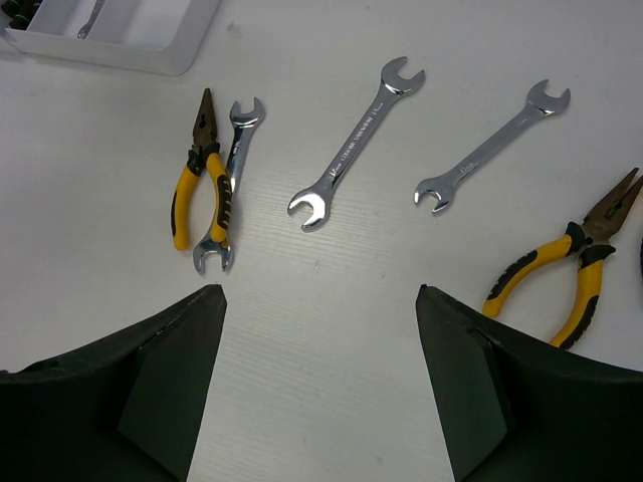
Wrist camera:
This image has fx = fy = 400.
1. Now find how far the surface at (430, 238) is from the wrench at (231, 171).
0.182 m
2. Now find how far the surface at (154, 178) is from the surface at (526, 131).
0.328 m
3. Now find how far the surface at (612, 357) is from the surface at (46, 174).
0.510 m
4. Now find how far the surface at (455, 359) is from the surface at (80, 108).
0.454 m
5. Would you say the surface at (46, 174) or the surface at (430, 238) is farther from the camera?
the surface at (46, 174)
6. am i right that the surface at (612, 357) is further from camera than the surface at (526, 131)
no
